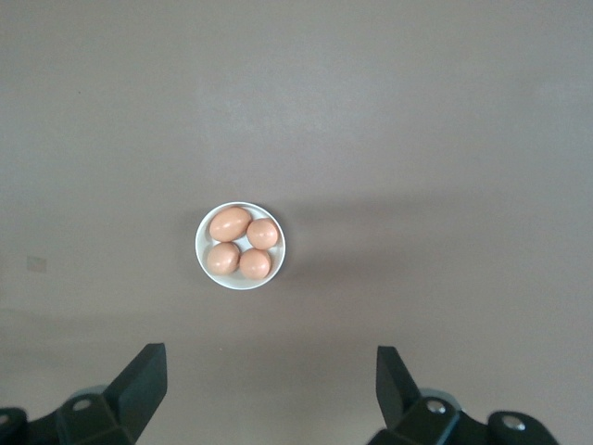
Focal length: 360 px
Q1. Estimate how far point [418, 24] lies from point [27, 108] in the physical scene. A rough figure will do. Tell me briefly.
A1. Going straight from point [27, 108] to point [418, 24] covers 542 mm.

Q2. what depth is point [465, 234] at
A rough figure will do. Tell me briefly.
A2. Point [465, 234] is at a depth of 506 mm.

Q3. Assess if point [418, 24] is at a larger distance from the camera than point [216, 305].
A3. No.

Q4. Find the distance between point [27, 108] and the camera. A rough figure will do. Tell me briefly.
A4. The camera sees point [27, 108] at a depth of 493 mm.

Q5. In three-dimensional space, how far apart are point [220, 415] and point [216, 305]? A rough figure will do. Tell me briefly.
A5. Point [220, 415] and point [216, 305] are 186 mm apart.

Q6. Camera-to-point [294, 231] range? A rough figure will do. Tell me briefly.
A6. From where the picture was taken, point [294, 231] is about 512 mm away.

